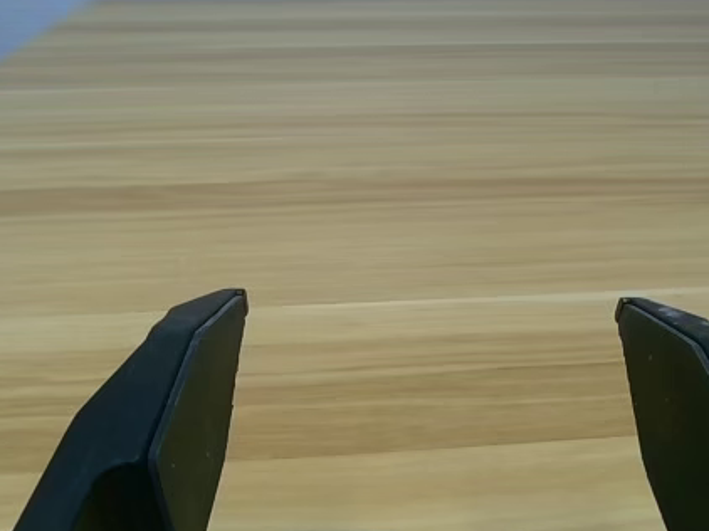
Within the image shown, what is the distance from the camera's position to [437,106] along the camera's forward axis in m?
0.538

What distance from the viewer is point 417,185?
405 millimetres

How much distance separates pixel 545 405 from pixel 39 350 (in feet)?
0.663

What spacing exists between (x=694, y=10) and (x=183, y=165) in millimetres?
742

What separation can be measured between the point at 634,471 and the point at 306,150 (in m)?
0.317

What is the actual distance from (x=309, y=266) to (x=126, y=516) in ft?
0.819

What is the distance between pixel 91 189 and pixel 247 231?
120mm

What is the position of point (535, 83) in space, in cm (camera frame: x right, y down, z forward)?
(16.3, -16.4, 59.5)

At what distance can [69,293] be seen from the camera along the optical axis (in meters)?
0.311

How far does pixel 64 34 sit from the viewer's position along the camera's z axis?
0.815 meters

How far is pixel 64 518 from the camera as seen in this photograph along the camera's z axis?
2.72 inches

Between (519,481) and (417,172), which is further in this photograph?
(417,172)

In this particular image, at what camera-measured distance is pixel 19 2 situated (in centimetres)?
88.2

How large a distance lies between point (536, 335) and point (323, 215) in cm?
14.8

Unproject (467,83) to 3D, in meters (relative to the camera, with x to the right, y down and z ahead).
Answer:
(0.102, -0.163, 0.593)

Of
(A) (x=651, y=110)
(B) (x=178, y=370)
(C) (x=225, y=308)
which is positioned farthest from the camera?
(A) (x=651, y=110)

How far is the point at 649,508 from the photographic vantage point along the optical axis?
19.4 centimetres

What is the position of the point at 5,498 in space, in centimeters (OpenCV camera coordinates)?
(-10.9, 7.3, 20.9)

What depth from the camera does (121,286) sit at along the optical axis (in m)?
0.316

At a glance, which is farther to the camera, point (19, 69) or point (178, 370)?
point (19, 69)

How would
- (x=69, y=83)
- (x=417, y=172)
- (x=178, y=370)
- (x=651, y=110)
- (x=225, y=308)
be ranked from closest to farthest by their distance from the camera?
(x=178, y=370), (x=225, y=308), (x=417, y=172), (x=651, y=110), (x=69, y=83)

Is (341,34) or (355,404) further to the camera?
(341,34)

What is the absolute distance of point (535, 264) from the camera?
32.0 cm
